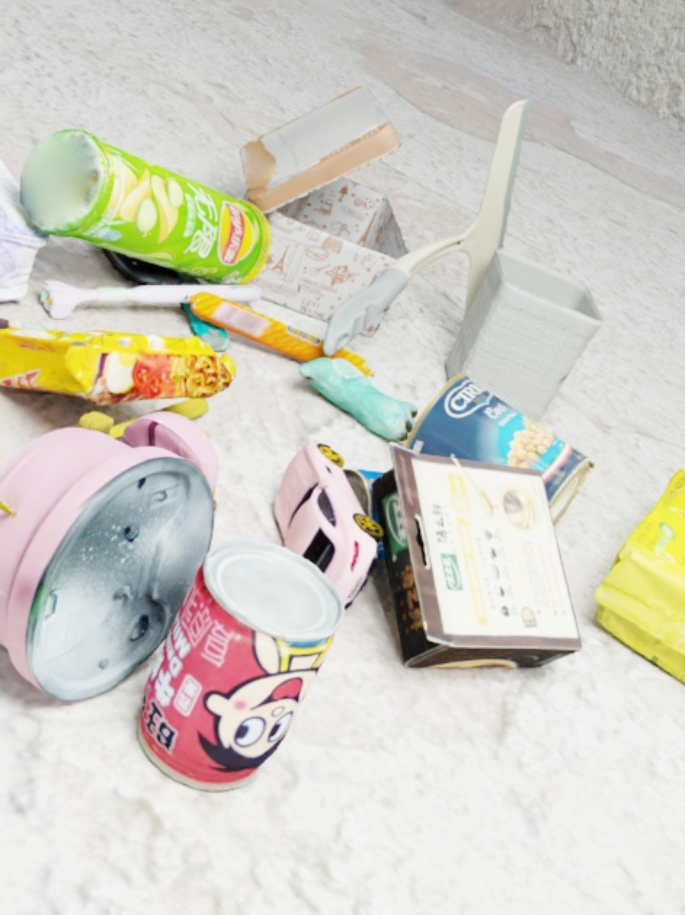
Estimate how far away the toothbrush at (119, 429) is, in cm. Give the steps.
Opposite edges: (77, 426), (208, 409)
Real size across the view ≈ 7.8 cm
Size in the image = √((208 - 77)² + (426 - 409)²) = 132 px
Focal length ≈ 1330 px
Distance = focal length · real size / size in the image = 1330 · 7.8 / 132 = 78.6 cm
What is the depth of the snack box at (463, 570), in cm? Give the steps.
Opposite edges: (476, 461), (476, 667)
Real size across the view ≈ 11.7 cm
Size in the image = 667 - 461 = 206 px
Distance = focal length · real size / size in the image = 1330 · 11.7 / 206 = 75.5 cm
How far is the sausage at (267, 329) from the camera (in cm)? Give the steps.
Opposite edges: (189, 298), (367, 375)
Real size across the view ≈ 14.7 cm
Size in the image = √((367 - 189)² + (375 - 298)²) = 194 px
Distance = focal length · real size / size in the image = 1330 · 14.7 / 194 = 100.8 cm
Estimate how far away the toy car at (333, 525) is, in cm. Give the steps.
Opposite edges: (284, 470), (377, 558)
Real size across the view ≈ 7.4 cm
Size in the image = √((377 - 284)² + (558 - 470)²) = 128 px
Distance = focal length · real size / size in the image = 1330 · 7.4 / 128 = 76.9 cm
